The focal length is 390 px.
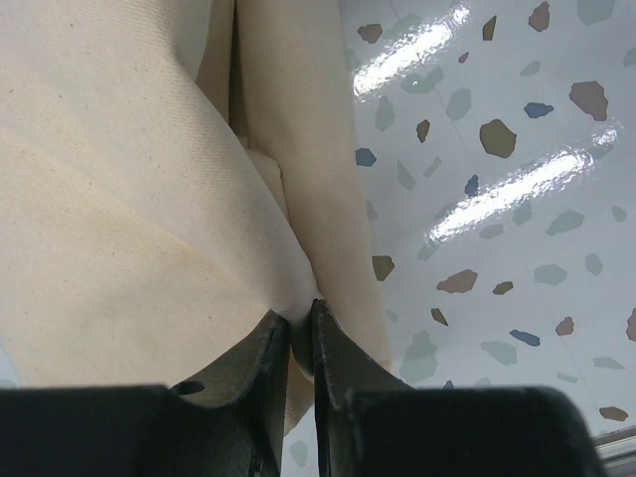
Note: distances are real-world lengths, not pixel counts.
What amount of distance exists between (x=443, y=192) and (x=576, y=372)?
122mm

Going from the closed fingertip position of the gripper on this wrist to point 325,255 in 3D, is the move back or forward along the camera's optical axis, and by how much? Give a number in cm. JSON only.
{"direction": "forward", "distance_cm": 1.9}

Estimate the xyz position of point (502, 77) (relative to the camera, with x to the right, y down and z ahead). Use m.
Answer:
(0.080, -0.075, 0.174)

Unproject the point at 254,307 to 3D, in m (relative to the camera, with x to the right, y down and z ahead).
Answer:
(-0.031, 0.029, 0.173)

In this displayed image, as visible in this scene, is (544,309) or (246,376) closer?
(246,376)

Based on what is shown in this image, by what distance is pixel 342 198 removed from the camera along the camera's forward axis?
0.173 metres

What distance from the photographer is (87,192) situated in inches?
6.88

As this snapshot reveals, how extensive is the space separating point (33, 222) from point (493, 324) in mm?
239

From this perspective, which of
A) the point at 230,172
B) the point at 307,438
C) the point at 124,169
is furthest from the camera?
the point at 307,438

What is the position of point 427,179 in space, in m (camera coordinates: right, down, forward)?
(0.051, -0.031, 0.192)

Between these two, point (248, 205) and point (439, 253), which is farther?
point (439, 253)

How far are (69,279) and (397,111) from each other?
18.3 centimetres

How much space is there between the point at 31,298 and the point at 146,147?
0.126 meters

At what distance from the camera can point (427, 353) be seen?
0.218 meters

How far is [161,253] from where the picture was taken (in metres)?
0.177

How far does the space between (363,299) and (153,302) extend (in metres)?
0.101

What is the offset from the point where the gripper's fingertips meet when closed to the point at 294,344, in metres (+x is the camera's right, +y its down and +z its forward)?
(-0.002, 0.011, -0.016)

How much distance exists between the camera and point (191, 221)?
0.140m

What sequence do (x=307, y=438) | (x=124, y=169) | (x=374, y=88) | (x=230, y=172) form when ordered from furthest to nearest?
(x=307, y=438)
(x=374, y=88)
(x=124, y=169)
(x=230, y=172)

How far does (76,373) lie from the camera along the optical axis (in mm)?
205

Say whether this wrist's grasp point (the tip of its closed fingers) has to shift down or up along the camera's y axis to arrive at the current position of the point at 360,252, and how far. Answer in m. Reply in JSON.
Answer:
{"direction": "up", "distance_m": 0.019}

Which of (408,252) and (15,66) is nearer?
(15,66)

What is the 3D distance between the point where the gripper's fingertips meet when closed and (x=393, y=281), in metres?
0.077

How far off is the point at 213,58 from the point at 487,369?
20.8 cm

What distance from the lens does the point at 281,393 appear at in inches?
4.45

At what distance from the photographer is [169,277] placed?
18.0cm

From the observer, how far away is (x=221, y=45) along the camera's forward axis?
0.160m
